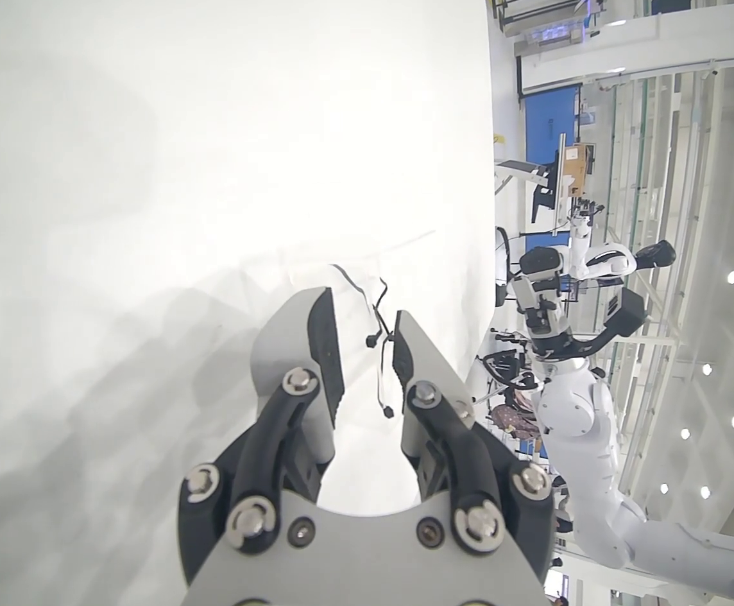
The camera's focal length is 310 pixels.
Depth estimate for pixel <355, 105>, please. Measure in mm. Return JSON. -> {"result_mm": 194}
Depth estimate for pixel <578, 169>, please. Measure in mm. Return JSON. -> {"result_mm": 1958}
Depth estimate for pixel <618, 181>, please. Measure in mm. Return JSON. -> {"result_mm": 4732}
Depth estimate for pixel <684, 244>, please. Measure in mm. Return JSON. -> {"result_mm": 4396}
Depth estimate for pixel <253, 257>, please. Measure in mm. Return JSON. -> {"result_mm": 133}
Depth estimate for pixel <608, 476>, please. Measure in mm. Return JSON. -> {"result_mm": 448}
